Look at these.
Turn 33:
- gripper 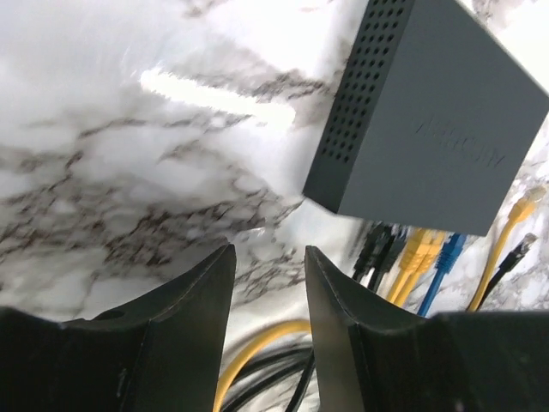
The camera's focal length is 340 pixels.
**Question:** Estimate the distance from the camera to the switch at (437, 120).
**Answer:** 15.7cm

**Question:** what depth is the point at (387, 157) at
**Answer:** 14.8cm

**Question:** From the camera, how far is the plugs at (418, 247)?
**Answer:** 21.0cm

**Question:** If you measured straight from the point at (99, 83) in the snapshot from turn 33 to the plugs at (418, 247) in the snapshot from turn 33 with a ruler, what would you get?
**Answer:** 19.0cm

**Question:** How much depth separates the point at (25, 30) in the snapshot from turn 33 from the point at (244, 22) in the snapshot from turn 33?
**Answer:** 3.0cm

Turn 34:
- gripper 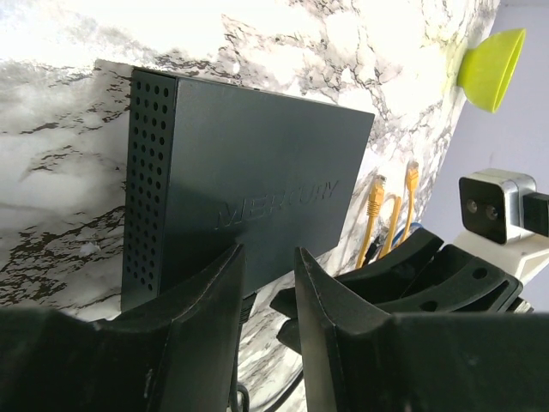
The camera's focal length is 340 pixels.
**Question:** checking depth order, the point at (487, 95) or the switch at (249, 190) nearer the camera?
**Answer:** the switch at (249, 190)

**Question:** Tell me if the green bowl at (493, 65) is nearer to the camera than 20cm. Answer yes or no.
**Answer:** no

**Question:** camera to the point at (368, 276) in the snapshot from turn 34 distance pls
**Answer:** 22.2cm

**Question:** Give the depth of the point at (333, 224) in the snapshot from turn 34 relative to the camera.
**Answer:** 23.1cm

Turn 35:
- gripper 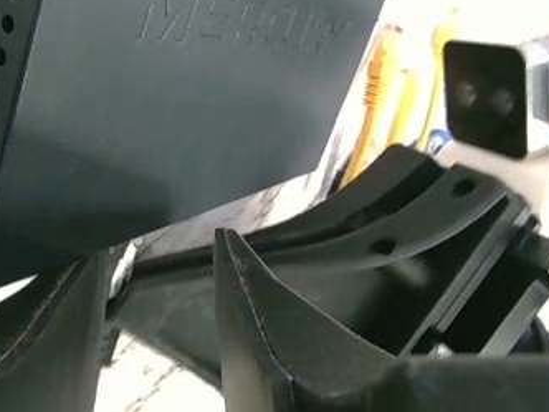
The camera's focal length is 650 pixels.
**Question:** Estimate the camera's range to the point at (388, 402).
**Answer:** 3.9cm

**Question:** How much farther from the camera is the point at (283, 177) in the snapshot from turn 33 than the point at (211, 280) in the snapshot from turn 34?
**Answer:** 5.8cm

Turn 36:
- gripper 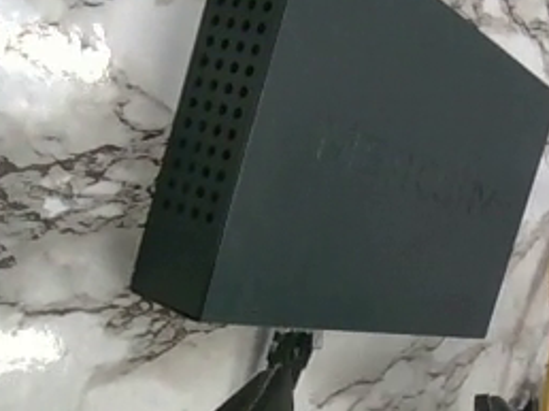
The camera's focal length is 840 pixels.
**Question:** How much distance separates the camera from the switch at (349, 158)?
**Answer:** 22.5cm

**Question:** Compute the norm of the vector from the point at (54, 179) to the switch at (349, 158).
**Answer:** 7.5cm

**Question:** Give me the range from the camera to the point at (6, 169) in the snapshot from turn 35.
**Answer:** 9.3cm

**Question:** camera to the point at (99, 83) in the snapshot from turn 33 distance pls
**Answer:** 10.3cm

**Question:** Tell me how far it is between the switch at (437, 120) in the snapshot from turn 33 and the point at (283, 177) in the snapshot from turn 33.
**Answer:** 7.7cm

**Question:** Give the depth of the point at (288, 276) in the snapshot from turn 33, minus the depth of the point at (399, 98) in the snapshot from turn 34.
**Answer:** -14.5cm

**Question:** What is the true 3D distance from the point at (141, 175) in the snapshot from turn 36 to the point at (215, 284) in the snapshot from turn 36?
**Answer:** 3.3cm

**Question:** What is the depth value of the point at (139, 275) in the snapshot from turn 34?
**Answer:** 12.7cm

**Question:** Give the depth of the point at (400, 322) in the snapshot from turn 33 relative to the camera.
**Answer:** 6.5cm

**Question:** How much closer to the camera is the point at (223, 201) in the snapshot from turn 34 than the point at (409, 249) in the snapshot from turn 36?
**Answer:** 12.7cm

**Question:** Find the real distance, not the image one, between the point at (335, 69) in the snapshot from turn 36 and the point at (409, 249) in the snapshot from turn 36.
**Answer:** 7.1cm

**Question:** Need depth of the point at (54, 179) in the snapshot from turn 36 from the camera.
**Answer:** 19.2cm

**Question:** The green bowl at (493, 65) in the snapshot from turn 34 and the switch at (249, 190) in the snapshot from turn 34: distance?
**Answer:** 46.0cm

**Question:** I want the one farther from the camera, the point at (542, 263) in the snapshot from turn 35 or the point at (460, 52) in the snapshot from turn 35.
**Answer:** the point at (460, 52) in the snapshot from turn 35

